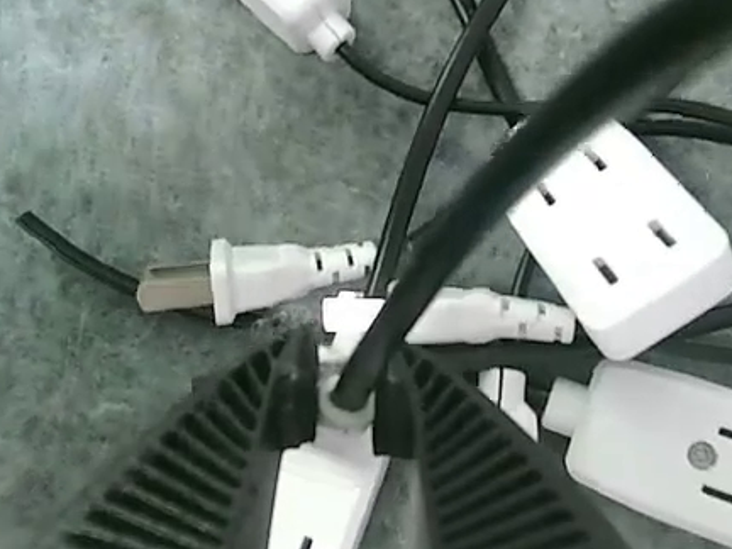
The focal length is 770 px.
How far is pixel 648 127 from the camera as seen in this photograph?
0.560 feet

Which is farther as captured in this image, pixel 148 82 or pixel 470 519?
pixel 148 82

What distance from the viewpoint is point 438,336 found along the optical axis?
15.3 cm

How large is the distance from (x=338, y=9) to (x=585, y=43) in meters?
0.06

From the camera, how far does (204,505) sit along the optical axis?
0.304 feet

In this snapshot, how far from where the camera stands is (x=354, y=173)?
0.19 meters

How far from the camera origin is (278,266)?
0.16m

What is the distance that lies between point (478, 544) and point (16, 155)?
0.16m

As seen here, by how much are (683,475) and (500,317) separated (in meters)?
0.04

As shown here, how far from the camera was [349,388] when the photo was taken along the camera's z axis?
0.12m

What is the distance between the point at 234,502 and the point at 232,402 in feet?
0.07

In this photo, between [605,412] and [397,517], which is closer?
[605,412]

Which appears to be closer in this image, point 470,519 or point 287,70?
point 470,519

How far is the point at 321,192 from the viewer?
19.2 cm

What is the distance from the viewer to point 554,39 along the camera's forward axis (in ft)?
0.58

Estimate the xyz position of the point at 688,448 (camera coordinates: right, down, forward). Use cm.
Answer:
(6.1, 3.3, 14.7)

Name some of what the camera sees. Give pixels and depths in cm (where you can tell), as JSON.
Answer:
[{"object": "twin-outlet block", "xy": [619, 239], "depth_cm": 13.4}, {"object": "black cord", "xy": [585, 85]}, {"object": "small socket", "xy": [322, 509], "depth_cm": 15.9}]

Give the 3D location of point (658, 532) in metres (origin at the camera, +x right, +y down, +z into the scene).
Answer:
(0.066, 0.058, 0.177)
